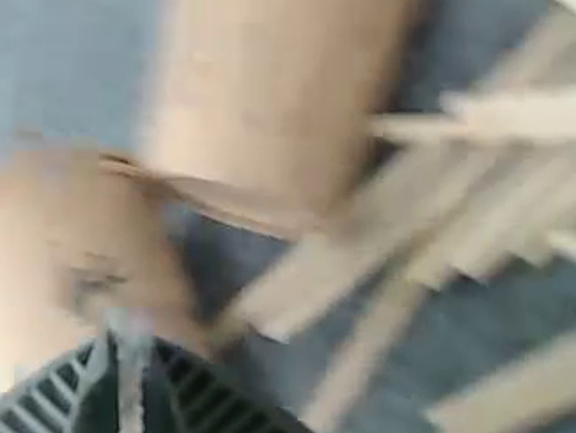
[request] What's the depth to the point at (x=408, y=417)?
(1) 8.3 inches
(2) 2.5 inches
(3) 5.5 inches
(4) 3.7 inches
[reply] (1)
[request] i need the depth for the point at (x=41, y=23)
(1) 9.1 inches
(2) 13.0 inches
(3) 26.1 inches
(4) 18.4 inches
[reply] (2)
[request] The point at (x=57, y=93) vs the point at (x=110, y=425): is the first one farther from the camera?
(1) No
(2) Yes
[reply] (2)
[request] Can you tell how far the point at (x=369, y=338) is from the camera?
(1) 29.6 inches
(2) 8.8 inches
(3) 16.1 inches
[reply] (2)
